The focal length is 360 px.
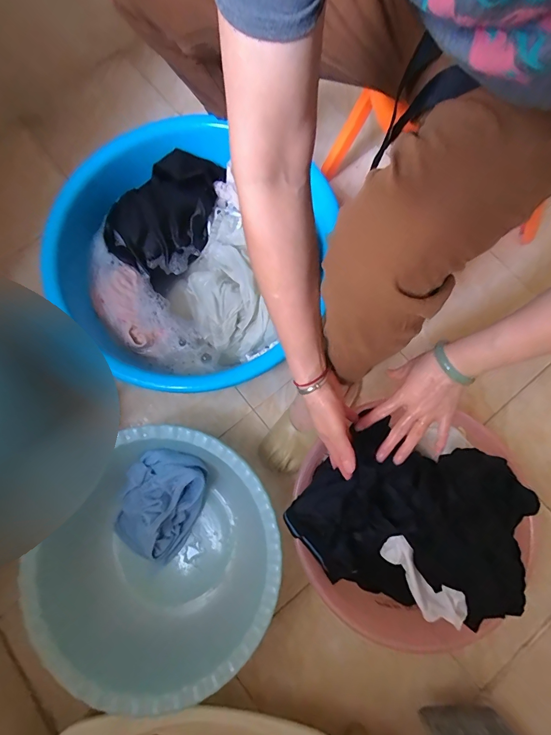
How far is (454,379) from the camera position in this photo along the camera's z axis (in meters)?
0.463

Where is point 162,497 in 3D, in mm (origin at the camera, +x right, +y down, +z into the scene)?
(-186, 214, 597)

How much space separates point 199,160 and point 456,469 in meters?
0.691

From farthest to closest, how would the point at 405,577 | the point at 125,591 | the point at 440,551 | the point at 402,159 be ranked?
1. the point at 125,591
2. the point at 405,577
3. the point at 440,551
4. the point at 402,159

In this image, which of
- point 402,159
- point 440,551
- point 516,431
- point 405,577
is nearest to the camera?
point 402,159

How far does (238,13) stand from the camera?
0.719 ft

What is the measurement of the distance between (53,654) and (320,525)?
16.21 inches

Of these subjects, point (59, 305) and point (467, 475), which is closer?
point (467, 475)

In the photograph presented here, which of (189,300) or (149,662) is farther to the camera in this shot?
(189,300)

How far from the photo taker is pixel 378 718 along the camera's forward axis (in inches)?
22.18

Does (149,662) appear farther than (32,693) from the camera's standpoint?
No

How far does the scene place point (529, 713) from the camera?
20.69 inches

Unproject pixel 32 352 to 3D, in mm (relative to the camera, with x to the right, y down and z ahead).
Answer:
(-472, -29, 705)

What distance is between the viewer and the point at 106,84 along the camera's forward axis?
89.6 cm

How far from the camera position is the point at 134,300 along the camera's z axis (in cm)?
67.1

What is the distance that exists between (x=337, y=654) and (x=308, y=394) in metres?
0.482

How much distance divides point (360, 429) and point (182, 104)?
90.8 cm

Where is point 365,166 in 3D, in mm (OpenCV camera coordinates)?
(203, -454, 818)

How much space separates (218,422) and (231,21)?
583 millimetres

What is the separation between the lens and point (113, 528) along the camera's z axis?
64.5cm

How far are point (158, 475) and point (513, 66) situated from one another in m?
0.628

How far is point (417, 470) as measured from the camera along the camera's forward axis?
0.507 meters

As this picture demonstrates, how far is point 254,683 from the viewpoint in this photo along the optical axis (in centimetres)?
60.2
